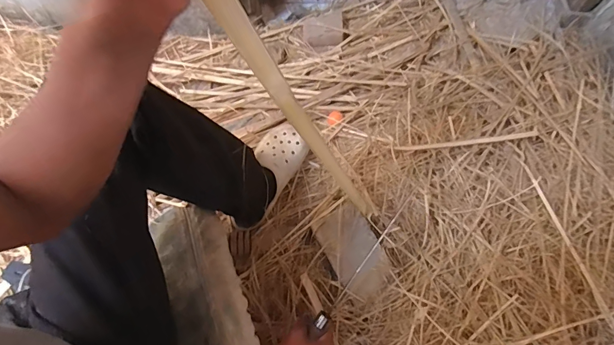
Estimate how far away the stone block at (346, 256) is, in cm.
75.8
